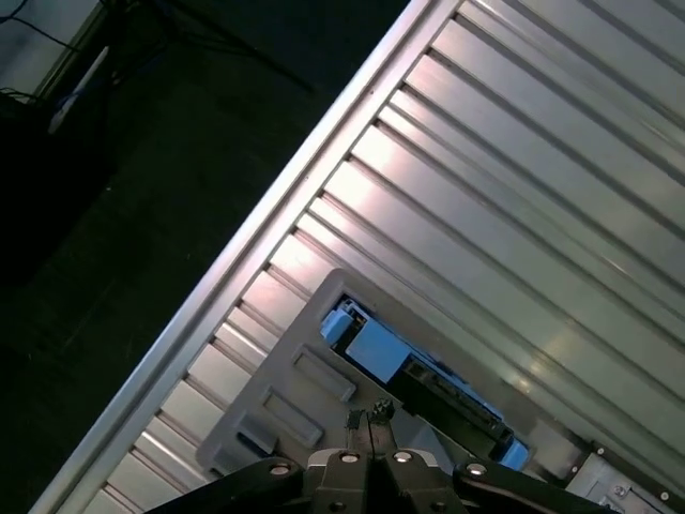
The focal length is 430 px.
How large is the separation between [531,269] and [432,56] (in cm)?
20.9

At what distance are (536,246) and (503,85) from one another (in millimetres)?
145

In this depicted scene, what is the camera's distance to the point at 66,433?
1.154 m

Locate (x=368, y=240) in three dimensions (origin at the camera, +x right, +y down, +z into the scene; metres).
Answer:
(0.024, -0.020, 0.370)

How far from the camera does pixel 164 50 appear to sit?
120.1 cm

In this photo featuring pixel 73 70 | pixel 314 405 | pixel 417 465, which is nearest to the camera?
pixel 417 465

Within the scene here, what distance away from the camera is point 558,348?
363 millimetres

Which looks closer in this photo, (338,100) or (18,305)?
(338,100)

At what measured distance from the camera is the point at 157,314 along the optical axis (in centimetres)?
116.4

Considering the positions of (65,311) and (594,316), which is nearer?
(594,316)

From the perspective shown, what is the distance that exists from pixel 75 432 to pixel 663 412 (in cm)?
132.6

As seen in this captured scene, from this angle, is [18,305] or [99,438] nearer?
[99,438]

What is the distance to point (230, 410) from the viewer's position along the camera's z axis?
0.358 meters

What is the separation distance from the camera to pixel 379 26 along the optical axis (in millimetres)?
1197

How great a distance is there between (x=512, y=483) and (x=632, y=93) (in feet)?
1.282

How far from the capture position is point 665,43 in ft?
1.196

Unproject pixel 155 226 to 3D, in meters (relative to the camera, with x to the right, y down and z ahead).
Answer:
(-0.515, -0.101, 1.176)

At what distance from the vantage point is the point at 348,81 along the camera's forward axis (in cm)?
118.6

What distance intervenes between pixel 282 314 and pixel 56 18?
1.187m

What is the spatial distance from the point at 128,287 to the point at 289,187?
3.196 ft

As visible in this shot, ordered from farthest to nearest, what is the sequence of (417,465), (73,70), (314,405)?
(73,70)
(314,405)
(417,465)

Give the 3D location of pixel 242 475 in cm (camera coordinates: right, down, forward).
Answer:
(-2.5, 5.3, 10.5)

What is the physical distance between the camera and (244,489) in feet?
0.323
